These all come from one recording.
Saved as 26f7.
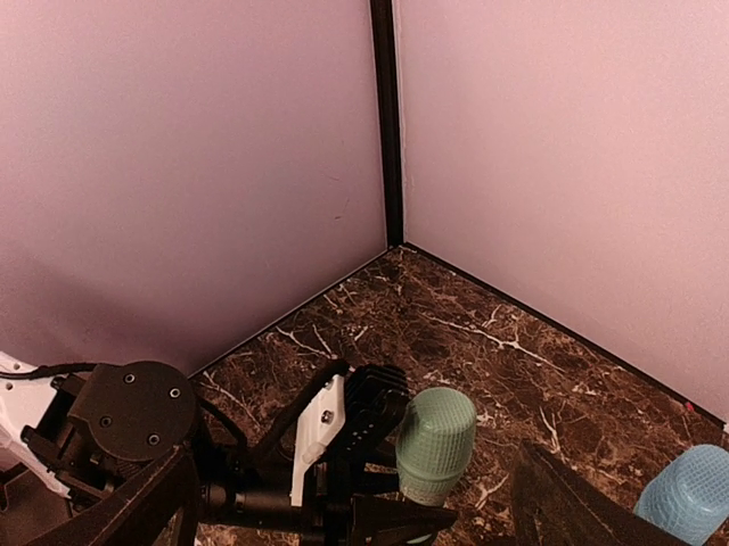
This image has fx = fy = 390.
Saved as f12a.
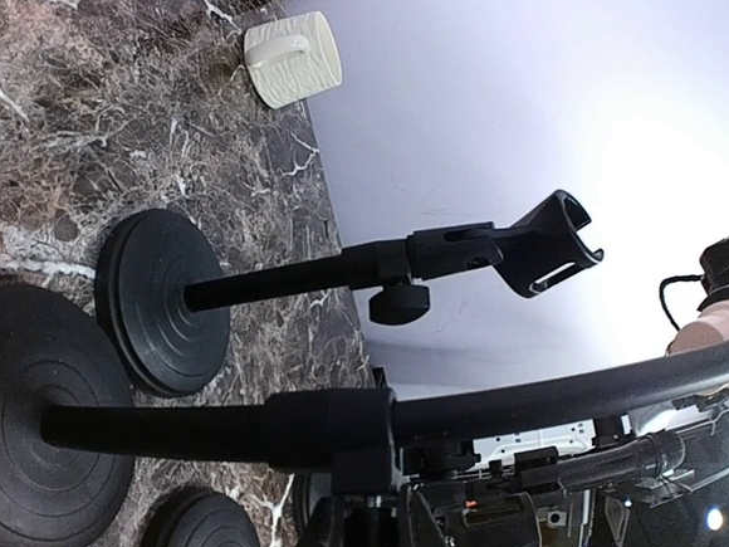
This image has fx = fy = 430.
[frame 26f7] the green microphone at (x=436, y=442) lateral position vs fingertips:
Right: 1.6 inches
